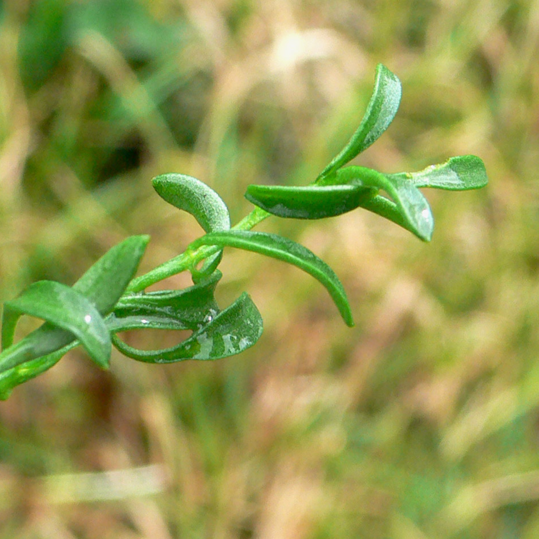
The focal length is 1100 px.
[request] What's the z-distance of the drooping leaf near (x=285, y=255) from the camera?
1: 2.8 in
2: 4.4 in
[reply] 2
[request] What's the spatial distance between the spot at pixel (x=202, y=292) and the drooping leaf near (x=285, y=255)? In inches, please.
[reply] 0.5 in
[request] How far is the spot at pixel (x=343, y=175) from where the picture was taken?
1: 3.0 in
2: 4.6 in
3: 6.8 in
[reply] 2
